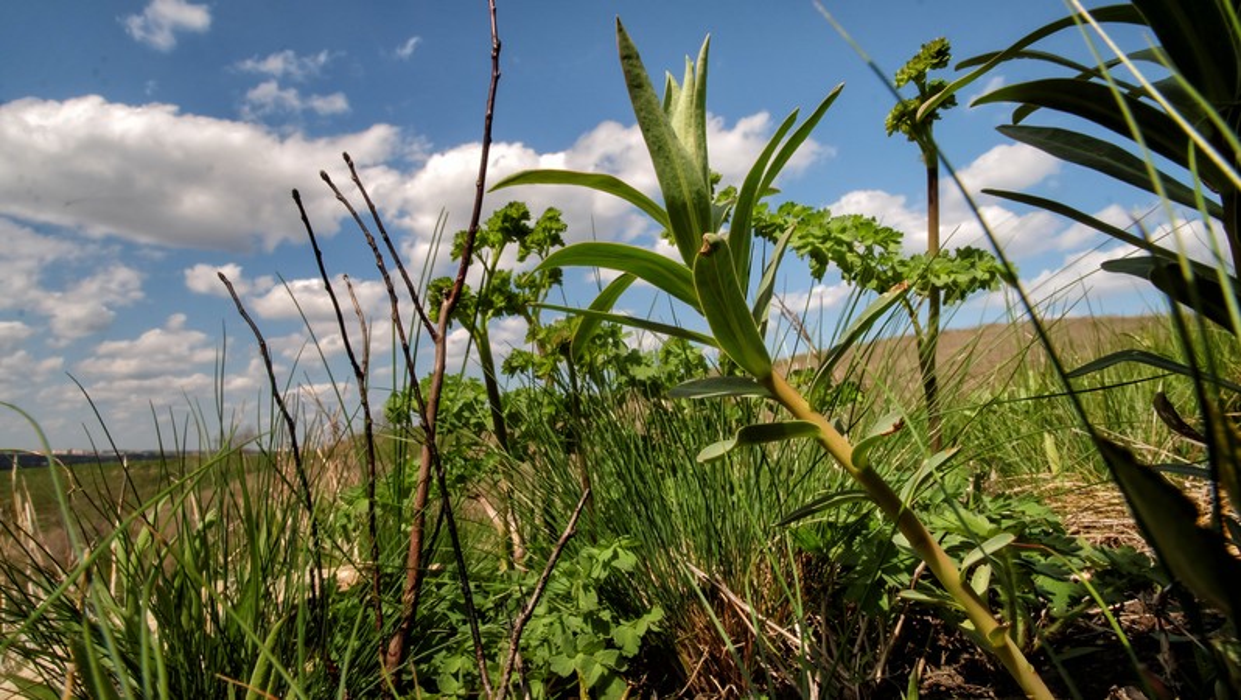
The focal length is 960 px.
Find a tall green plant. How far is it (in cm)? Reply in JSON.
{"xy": [930, 162], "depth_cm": 69.3}
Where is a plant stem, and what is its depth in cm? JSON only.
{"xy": [933, 313], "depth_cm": 68.4}
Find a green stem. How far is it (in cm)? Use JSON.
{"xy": [916, 542], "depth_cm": 35.1}
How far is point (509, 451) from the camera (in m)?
0.787
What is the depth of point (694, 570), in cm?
56.3
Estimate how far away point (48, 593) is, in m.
0.564
